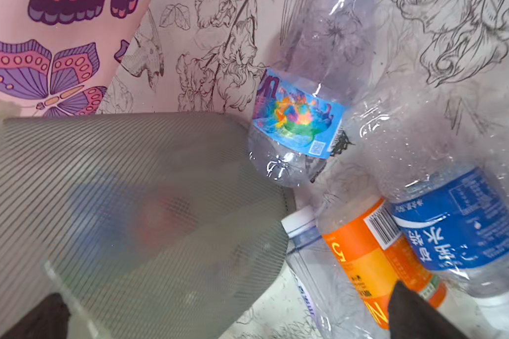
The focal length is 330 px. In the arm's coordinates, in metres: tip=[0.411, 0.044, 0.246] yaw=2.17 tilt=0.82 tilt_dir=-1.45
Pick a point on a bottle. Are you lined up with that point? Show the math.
Bottle: at (308, 89)
Going straight down, the gripper lands at: (416, 181)
Offset right in the picture ≈ -0.083 m
Offset up in the picture ≈ 0.056 m
Picture right, in the arm's axes = (cos(yaw), sin(yaw)) = (cos(2.17), sin(2.17)) = (-0.564, 0.826)
Picture up, in the arm's axes = (-sin(yaw), cos(yaw)) = (-0.826, -0.564)
Move = offset right * picture right + offset up * picture up = -0.083 * (-0.564, 0.826) + 0.056 * (-0.826, -0.564) = (0.001, -0.100) m
Goal = tip + move = (0.411, 0.044) + (0.001, -0.100) = (0.412, -0.056) m
Distance to move = sqrt(0.001^2 + (-0.100)^2) = 0.100 m
Lined up (within 0.02 m)? 0.100 >= 0.02, so no
